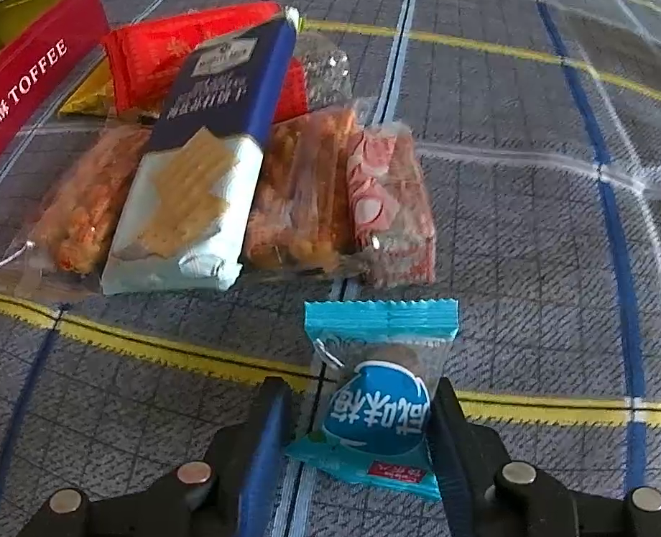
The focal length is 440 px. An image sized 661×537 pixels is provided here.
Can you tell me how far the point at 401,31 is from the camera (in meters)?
0.246

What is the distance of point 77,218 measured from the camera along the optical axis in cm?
14.8

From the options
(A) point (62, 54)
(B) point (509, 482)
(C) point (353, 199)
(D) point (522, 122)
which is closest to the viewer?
(B) point (509, 482)

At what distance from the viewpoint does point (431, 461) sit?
0.323ft

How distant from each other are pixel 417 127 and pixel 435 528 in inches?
6.44

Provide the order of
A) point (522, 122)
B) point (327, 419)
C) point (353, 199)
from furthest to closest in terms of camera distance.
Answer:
point (522, 122)
point (353, 199)
point (327, 419)

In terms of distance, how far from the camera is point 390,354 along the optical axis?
0.112 meters

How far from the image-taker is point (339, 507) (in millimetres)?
112

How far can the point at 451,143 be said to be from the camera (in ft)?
0.612

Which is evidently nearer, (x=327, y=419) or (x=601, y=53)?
(x=327, y=419)

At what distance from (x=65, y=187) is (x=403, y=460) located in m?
0.163

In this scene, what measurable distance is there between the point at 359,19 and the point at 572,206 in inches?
7.29

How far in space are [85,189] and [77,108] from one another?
3.57 inches

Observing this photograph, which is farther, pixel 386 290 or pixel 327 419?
pixel 386 290

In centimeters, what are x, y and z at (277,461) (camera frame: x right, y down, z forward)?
(-1.3, 4.7, 10.0)

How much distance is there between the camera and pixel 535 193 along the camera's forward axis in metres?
0.169

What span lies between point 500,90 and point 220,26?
0.511 ft

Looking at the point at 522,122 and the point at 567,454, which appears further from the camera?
the point at 522,122

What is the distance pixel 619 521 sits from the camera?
0.199 feet

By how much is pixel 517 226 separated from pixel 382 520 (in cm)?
11.7

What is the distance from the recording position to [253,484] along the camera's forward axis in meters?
0.079

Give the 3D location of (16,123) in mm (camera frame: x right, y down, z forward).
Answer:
(-199, -91, 216)

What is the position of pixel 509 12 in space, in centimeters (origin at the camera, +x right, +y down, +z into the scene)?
(13.0, -19.1, 26.8)
